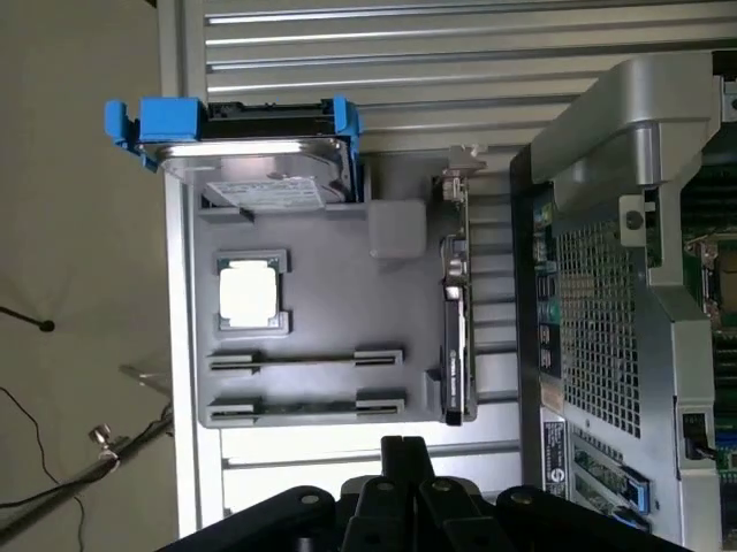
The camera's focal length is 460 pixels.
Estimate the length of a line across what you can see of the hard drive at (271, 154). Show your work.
Real size ~ 10.9 cm
Endpoints: (140, 156), (355, 154)
Size in the image = sqrt((355 - 140)**2 + (156 - 154)**2) = 215 px
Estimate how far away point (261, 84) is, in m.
0.372
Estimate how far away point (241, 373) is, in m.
0.333
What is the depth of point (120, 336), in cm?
122.1
